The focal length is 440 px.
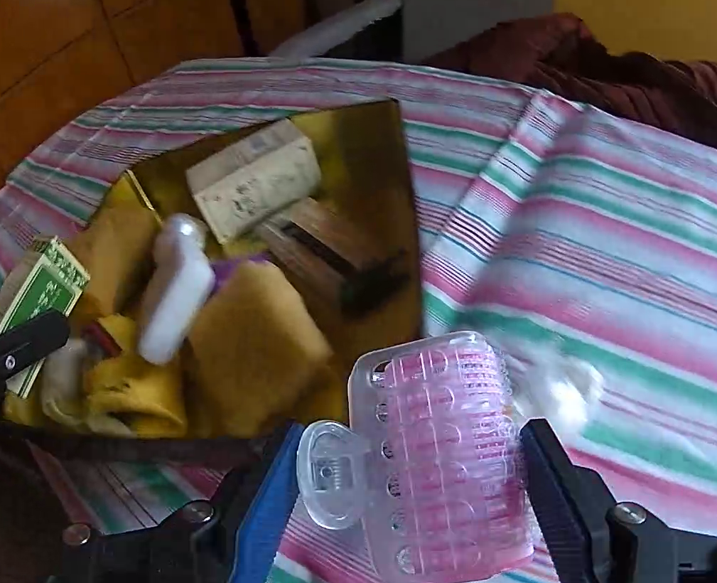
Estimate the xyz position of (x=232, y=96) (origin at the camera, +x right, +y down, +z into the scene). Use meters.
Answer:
(-0.184, -0.275, 0.561)

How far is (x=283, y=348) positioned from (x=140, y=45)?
105.7 centimetres

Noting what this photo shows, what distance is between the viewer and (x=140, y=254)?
12.60 inches

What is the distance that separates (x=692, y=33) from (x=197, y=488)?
101.0cm

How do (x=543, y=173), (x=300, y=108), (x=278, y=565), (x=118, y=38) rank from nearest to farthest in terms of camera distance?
(x=278, y=565) → (x=543, y=173) → (x=300, y=108) → (x=118, y=38)

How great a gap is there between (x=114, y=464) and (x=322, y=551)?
14.6 centimetres

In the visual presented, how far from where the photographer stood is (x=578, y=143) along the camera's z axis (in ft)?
1.121

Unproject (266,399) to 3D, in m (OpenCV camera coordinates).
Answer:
(-0.044, 0.051, 0.201)

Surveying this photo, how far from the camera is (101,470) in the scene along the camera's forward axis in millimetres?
230

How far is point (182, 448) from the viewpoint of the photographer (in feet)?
0.611

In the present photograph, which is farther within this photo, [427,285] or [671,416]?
[427,285]

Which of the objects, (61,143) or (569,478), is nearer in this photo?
(569,478)

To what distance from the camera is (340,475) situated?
0.377ft

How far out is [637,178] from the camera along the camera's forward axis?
302 millimetres

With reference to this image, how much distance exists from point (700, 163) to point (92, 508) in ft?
1.837

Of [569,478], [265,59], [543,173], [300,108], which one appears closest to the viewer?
[569,478]

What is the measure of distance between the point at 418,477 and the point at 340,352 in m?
0.149

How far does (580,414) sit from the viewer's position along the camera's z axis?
0.166m

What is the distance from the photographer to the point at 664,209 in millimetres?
276

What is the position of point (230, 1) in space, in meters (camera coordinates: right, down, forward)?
(-0.392, -0.830, 1.019)

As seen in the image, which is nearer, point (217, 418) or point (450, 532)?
point (450, 532)

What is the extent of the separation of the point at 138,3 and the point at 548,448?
119.2 cm

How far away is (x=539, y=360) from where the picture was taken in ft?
0.719
